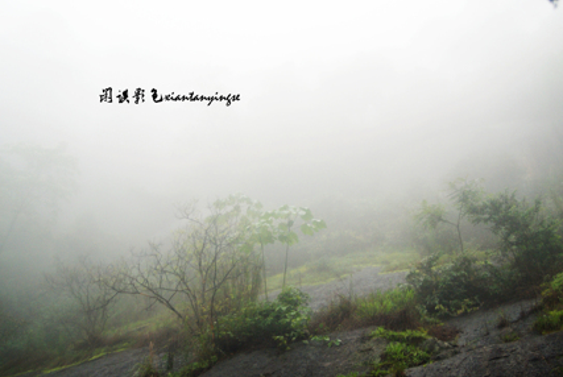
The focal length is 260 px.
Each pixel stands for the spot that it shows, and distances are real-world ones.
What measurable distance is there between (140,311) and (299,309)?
13.6 ft

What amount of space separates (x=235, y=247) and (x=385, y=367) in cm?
251

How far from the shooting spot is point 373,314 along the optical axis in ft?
11.4

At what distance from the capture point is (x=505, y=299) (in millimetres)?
3273

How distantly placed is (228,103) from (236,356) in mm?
3011

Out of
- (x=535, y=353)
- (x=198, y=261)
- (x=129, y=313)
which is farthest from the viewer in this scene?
(x=129, y=313)

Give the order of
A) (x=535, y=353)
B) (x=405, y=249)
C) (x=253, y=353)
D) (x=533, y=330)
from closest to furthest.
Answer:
(x=535, y=353) → (x=533, y=330) → (x=253, y=353) → (x=405, y=249)

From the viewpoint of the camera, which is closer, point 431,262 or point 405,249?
point 431,262

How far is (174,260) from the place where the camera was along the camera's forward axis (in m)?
3.76

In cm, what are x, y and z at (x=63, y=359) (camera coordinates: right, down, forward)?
(-359, 287, 482)

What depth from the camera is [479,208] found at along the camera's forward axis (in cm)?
396

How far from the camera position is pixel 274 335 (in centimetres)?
319

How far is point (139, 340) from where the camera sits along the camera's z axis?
4.83 meters

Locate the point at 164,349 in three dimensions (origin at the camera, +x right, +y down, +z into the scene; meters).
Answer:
(-1.71, 2.43, 4.15)

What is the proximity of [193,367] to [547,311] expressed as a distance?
393 centimetres

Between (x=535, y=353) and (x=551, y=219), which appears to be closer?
(x=535, y=353)

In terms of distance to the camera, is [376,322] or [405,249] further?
[405,249]

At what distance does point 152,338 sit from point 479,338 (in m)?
4.77

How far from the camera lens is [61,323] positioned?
5.29 metres

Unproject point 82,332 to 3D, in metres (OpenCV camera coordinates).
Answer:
(-3.57, 2.65, 5.22)

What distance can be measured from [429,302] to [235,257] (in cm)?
287

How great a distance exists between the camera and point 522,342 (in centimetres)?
214

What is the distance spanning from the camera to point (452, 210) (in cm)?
767
